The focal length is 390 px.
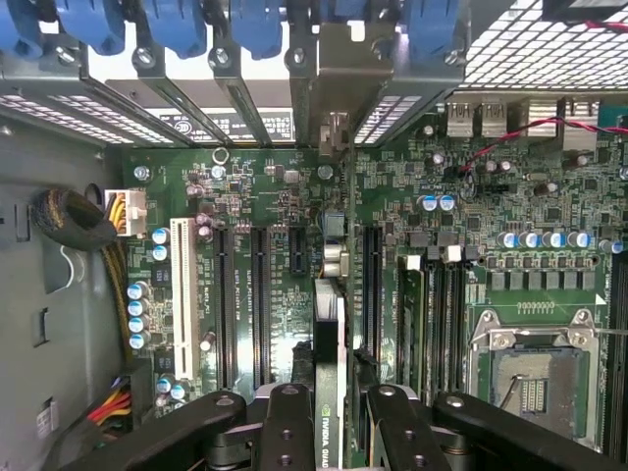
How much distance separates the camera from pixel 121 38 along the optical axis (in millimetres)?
95

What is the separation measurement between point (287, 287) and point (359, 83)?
0.130 m

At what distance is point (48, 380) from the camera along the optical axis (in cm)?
15.9

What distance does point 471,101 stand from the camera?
18.9cm

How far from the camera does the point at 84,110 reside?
0.132m

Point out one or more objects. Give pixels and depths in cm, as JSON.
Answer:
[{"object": "gpu", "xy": [329, 382], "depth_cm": 13.6}, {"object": "green motherboard", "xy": [284, 206], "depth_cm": 21.2}, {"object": "open silver processor socket", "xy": [535, 378], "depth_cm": 22.0}]

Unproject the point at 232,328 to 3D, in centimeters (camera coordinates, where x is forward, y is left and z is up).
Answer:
(21.4, 4.5, -4.9)

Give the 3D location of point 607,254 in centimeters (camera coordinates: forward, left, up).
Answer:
(21.8, -16.8, -0.8)

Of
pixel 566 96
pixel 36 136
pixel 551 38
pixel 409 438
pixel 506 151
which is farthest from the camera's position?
pixel 506 151

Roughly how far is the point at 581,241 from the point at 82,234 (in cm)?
24.6

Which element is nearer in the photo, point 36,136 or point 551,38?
point 551,38

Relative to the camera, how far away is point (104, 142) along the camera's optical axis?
190 millimetres

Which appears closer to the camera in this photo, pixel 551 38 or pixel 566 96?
pixel 551 38

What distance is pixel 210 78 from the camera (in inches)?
4.18

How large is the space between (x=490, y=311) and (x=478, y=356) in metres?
0.027

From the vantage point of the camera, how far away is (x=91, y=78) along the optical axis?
4.10 inches

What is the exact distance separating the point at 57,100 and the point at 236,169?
9.9 centimetres

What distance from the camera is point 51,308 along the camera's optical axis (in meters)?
0.161
